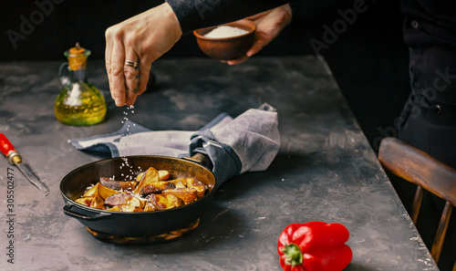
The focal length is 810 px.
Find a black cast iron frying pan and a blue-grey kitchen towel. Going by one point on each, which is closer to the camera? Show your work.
Black cast iron frying pan: at (144, 217), depth ≈ 120.2 cm
Blue-grey kitchen towel: at (210, 140), depth ≈ 146.3 cm
Compare the depths: 120.2 < 146.3
Closer to the camera: black cast iron frying pan
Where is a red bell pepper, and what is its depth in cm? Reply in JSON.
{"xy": [314, 246], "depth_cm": 117.7}
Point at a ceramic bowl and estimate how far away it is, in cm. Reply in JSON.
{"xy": [227, 43], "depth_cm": 167.1}
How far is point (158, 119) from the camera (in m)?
1.76
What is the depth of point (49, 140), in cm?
162.6
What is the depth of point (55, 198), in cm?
139.4
